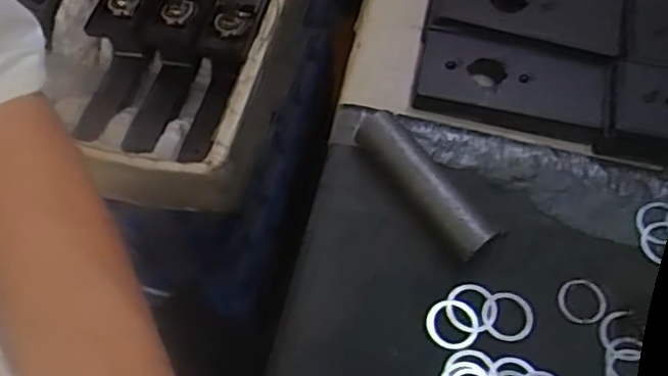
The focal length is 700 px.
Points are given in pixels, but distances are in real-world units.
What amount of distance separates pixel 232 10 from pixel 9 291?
39.1 centimetres

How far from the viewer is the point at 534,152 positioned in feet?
1.318

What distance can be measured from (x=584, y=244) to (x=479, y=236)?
0.069m

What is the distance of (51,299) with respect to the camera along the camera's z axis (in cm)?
28.4

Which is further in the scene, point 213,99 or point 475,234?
point 213,99

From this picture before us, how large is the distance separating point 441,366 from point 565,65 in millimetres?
186

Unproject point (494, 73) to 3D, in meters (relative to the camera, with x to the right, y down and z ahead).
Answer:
(0.094, -0.067, 0.405)

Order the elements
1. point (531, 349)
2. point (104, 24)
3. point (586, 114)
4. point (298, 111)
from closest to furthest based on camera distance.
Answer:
1. point (531, 349)
2. point (586, 114)
3. point (104, 24)
4. point (298, 111)

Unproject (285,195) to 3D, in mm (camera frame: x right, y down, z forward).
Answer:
(-73, 12, 1050)

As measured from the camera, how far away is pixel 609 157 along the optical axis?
0.398 m

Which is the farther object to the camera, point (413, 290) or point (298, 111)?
point (298, 111)

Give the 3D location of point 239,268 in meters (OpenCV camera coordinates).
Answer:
(-0.116, 0.098, 0.853)

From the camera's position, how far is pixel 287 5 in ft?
2.059

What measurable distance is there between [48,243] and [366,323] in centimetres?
15.7

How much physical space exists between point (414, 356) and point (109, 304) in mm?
149

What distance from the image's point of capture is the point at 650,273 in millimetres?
370

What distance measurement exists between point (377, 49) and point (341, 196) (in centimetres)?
10.5

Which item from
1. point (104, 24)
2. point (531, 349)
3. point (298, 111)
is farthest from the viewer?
point (298, 111)

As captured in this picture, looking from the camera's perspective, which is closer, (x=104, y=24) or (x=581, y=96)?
(x=581, y=96)

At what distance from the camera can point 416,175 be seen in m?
0.363

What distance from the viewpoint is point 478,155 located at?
0.398m

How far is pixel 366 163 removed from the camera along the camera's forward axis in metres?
0.398

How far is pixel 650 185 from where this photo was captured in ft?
1.291
